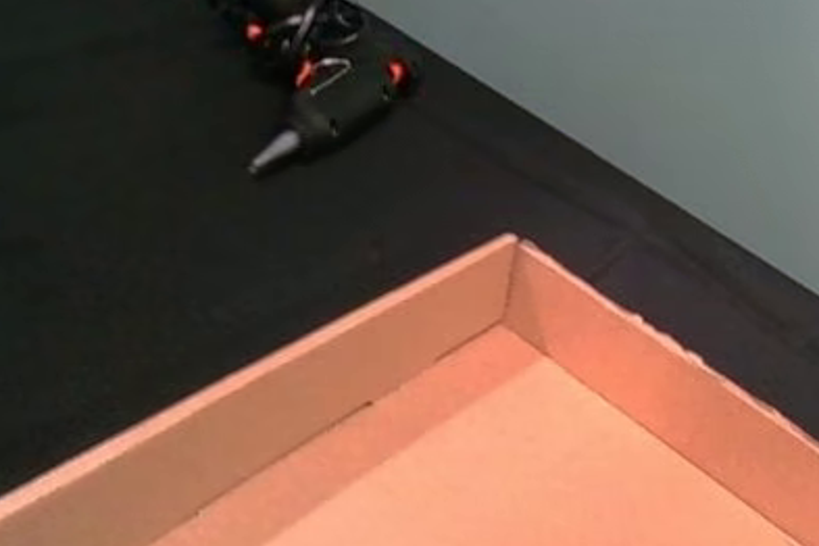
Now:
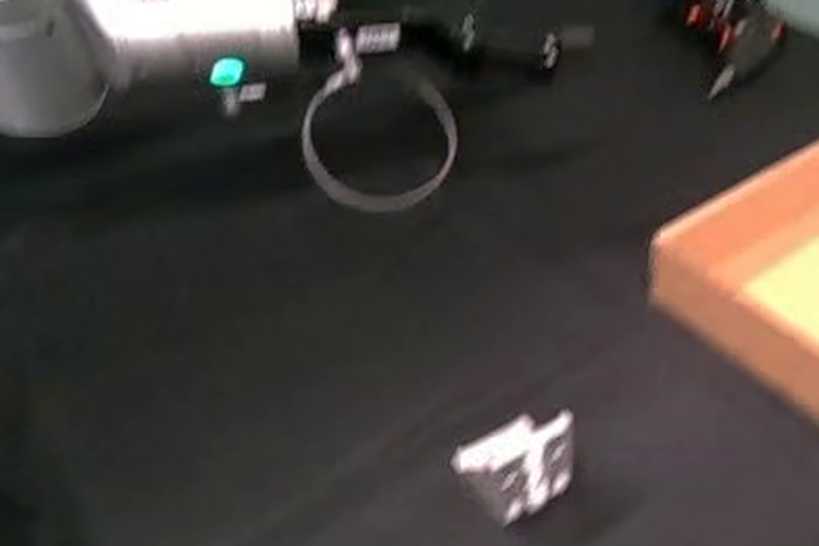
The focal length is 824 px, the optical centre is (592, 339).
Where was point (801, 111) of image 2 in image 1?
[405, 207]
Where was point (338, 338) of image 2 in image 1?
out of view
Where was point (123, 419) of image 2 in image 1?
out of view
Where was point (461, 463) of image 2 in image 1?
out of view
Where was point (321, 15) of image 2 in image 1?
out of view
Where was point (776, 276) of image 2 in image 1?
out of view
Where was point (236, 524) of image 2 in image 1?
out of view
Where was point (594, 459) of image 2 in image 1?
out of view
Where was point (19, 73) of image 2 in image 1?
out of view
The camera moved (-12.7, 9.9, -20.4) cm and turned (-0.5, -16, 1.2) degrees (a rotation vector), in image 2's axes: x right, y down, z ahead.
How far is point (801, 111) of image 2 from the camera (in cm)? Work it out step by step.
Match in image 1: (405, 207)
Lens distortion: small
With the camera's turn undone = (405, 207) rotated by (0.5, 16, -1.2) degrees = (635, 204)
Parallax in x = 635 - 801 = -166 px
Pixels from centre = 635 - 592 = 43 px
Depth = (focal length * move right - pixels from centre * move ahead) / parallax = (824 * (-12.7) - 43 * (-20.4)) / (-166) = (-10464.8 - (-877.2)) / (-166) = -9587.6 / (-166) = 57.8 cm
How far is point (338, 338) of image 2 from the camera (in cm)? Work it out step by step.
Match in image 1: out of view, so can't triangulate
Estimated depth ≈ 40.6 cm
